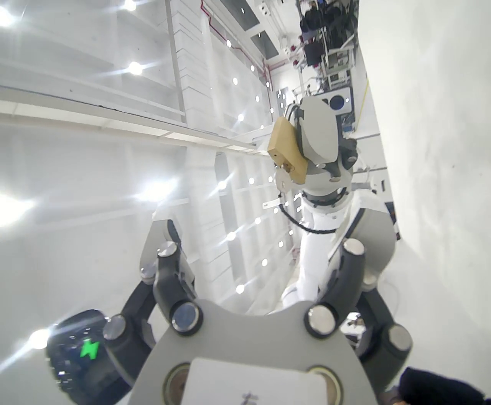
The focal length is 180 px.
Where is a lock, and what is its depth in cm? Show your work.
Location: (287, 149)
Endpoints: (271, 158), (298, 147)
Span in the image = √((298 - 271)² + (158 - 147)²) = 29 px
Actual span ≈ 2.4 cm
Distance = focal length × actual span / span in the image = 180 × 2.4 / 29 = 14.9 cm
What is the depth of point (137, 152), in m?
3.057
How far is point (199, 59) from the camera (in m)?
4.048
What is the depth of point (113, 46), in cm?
277.2
